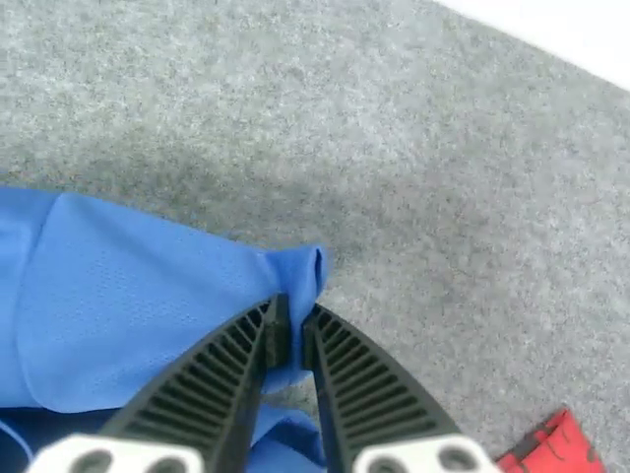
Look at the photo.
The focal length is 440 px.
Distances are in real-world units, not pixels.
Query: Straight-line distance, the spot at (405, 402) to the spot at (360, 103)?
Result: Approximately 25.6 centimeters.
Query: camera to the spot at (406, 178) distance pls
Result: The spot at (406, 178) sits about 31.3 centimeters away.
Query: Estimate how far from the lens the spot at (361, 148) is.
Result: Maybe 30.9 centimeters.
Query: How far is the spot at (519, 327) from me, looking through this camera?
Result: 31.9 centimeters.
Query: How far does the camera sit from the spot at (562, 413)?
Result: I'd say 31.5 centimeters.
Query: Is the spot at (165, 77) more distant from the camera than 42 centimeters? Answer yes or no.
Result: No.
